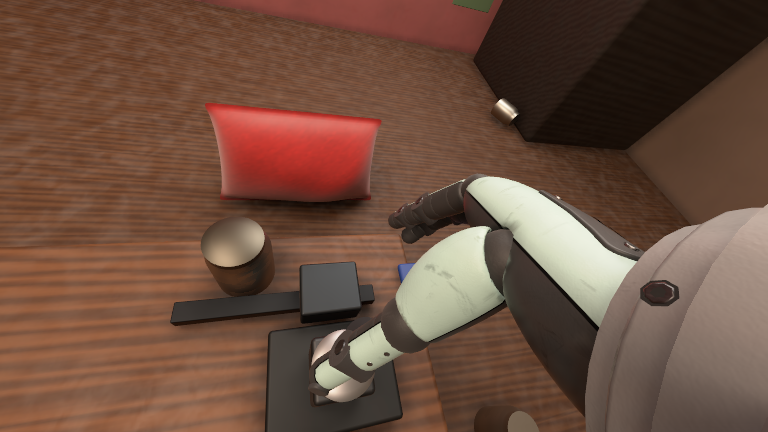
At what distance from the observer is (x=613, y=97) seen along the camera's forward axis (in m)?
1.212

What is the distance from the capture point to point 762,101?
3.668 ft

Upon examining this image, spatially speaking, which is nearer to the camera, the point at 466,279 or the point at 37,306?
the point at 466,279

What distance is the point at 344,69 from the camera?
4.363 ft

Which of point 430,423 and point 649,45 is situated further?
point 649,45

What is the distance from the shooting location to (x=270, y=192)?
703 mm

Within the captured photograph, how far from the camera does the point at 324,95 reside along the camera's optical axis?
1.177 metres

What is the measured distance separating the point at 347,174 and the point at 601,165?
1409mm

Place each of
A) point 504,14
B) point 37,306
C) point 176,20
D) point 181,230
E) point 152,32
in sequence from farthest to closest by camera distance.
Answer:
point 504,14, point 176,20, point 152,32, point 181,230, point 37,306

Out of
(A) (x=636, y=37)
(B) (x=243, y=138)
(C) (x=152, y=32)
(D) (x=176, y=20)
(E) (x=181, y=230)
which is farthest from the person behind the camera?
(D) (x=176, y=20)

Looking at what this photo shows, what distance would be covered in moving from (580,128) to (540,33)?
0.476 metres

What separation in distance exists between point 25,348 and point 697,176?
216.9 cm

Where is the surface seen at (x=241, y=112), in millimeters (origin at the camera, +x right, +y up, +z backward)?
(-347, 252, -680)

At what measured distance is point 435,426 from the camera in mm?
422

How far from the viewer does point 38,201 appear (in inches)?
26.21

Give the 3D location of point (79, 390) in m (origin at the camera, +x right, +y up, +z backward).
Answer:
(-0.381, -0.218, -0.349)

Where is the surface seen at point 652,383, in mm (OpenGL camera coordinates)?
(33, -20, -34)

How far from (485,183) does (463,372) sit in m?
0.727

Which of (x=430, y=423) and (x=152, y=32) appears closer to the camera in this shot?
(x=430, y=423)

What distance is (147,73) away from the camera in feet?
3.254

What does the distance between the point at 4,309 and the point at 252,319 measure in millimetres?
311

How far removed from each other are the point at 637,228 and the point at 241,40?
1924 millimetres

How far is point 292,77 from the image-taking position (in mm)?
1192
